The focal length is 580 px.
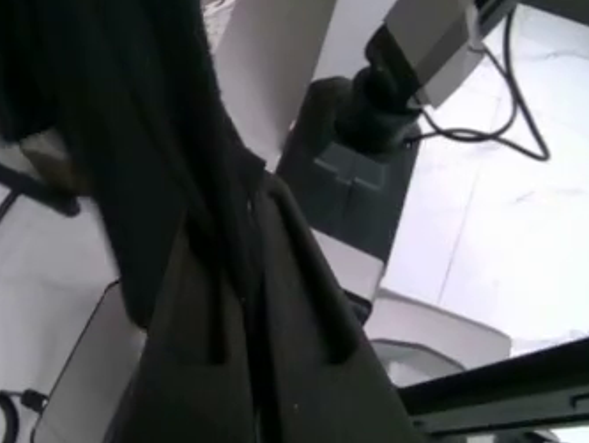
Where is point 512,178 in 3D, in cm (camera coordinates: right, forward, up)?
(48.7, 144.1, 10.1)

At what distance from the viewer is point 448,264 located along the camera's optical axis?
1.297 meters

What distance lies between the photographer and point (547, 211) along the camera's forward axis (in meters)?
1.427

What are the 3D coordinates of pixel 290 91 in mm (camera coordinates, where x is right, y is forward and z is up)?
(-14, 1403, 312)

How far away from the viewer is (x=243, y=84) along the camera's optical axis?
1.379 m

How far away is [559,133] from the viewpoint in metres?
1.544

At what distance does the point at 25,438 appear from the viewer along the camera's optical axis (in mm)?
924

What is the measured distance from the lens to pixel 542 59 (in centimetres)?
165.0

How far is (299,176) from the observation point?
2.245ft

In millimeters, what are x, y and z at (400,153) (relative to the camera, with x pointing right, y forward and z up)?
(122, 726, 82)

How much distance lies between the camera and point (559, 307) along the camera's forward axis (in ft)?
4.346

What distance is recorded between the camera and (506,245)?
1.356m

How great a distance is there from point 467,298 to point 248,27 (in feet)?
2.705
